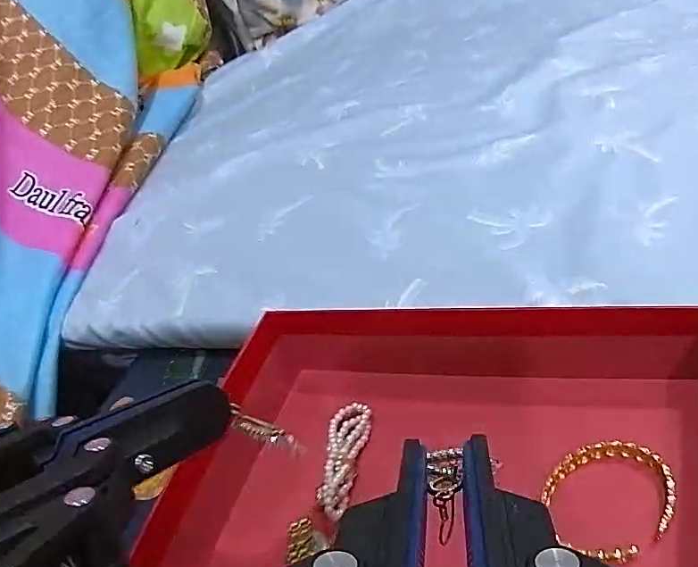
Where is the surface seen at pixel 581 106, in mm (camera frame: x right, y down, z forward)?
(178, -143, 394)

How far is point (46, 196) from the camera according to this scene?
1.739 feet

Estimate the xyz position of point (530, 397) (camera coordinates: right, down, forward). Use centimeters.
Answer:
(8.8, 5.6, 25.5)

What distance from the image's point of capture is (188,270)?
16.13 inches

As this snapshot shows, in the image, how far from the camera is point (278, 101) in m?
0.646

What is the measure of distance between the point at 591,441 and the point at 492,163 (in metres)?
0.213

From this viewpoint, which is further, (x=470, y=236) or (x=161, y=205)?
(x=161, y=205)

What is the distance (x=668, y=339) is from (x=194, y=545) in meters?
0.247

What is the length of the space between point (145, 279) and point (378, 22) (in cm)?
56.1

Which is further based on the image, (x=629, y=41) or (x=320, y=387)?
(x=629, y=41)

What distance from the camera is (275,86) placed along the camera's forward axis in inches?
27.74

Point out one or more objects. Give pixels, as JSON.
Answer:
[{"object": "pearl strand", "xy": [346, 446]}, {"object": "clasp", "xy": [441, 481]}, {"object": "gold bangle", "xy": [612, 498]}]

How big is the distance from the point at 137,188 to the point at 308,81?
249 millimetres

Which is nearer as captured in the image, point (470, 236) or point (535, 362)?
point (535, 362)

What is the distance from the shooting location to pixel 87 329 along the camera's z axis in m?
0.423

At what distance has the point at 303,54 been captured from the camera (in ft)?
2.565

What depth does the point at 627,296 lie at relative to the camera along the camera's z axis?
0.241 m

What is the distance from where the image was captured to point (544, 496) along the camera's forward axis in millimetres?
211
